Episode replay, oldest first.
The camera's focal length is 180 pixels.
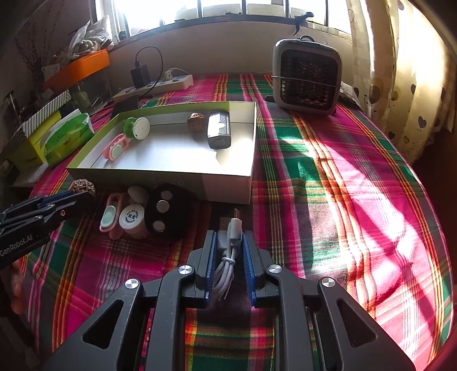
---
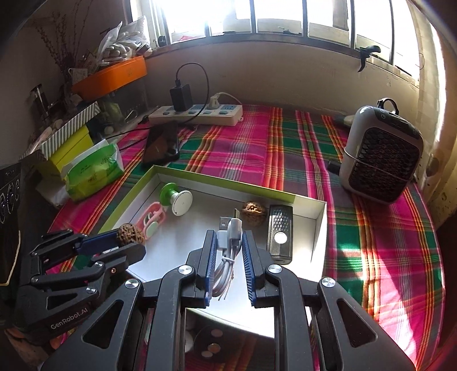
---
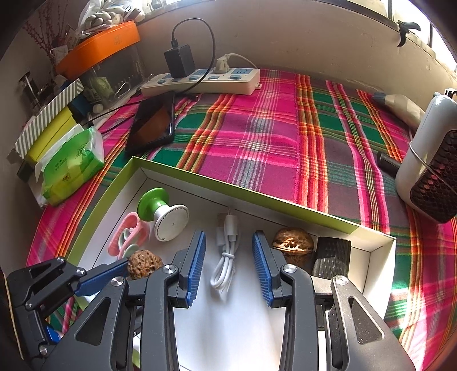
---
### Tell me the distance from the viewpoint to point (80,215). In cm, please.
17.3 cm

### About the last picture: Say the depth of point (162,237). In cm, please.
12.6 cm

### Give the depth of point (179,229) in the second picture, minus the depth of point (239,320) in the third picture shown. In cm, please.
10.9 cm

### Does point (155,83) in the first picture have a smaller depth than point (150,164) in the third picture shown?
no

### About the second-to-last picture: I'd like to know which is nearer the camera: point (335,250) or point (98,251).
point (98,251)

